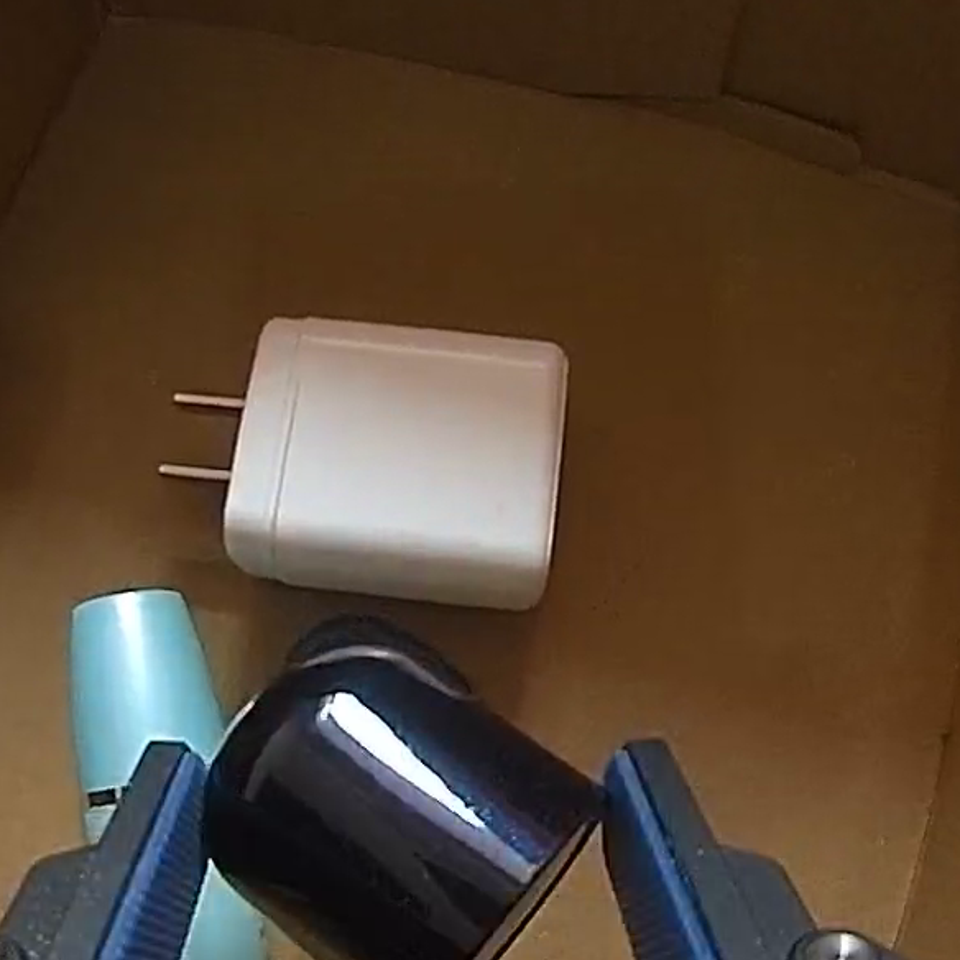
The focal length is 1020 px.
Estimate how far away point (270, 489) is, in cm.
15.3
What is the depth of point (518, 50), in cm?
19.1
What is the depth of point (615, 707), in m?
0.169
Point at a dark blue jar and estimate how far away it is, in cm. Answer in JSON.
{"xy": [406, 830], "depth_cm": 10.4}
